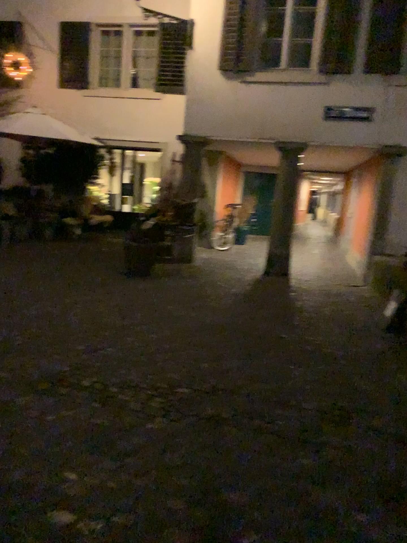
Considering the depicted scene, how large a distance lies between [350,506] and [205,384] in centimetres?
133

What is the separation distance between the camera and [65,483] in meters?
1.96

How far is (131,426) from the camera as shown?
97.5 inches

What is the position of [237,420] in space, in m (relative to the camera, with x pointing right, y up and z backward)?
(0.21, -0.93, -2.70)

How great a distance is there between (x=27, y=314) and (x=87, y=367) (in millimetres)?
1310

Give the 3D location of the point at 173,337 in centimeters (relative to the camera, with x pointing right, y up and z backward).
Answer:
(-26, -65, -405)

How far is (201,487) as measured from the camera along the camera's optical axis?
2.03 metres

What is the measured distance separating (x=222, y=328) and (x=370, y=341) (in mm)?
1532

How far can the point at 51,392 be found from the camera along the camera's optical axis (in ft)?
8.99

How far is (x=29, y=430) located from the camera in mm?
2314

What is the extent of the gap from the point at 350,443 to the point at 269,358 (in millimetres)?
1297

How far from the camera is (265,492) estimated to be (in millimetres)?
2053

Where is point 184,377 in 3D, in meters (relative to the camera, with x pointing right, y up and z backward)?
(-0.13, -0.81, -3.22)

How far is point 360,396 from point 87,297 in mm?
3055

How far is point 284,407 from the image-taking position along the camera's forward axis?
116 inches

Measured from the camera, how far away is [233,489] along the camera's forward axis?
2.04 meters

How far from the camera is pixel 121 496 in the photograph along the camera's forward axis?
6.27ft
